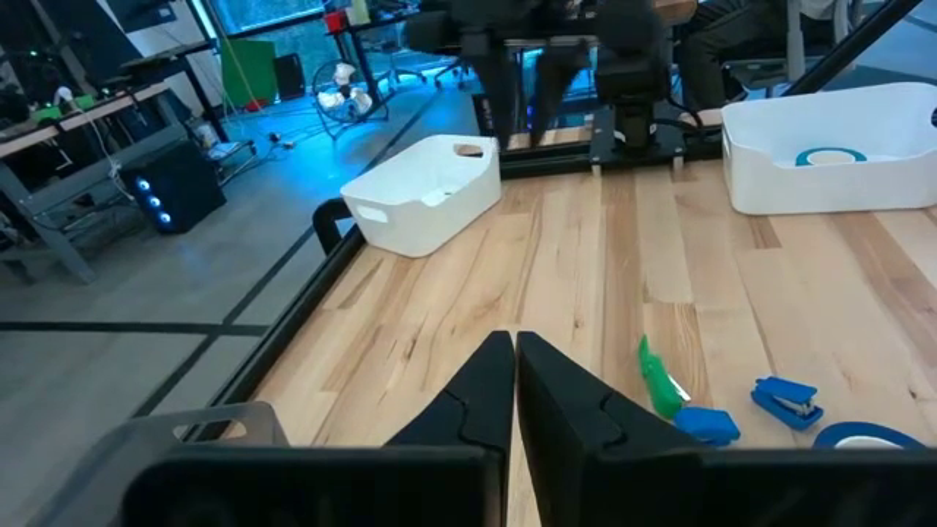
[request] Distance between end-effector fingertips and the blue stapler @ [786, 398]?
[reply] 28.3 cm.
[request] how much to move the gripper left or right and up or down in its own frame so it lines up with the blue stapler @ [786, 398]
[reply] 19.4 cm to the right, 12.9 cm down.
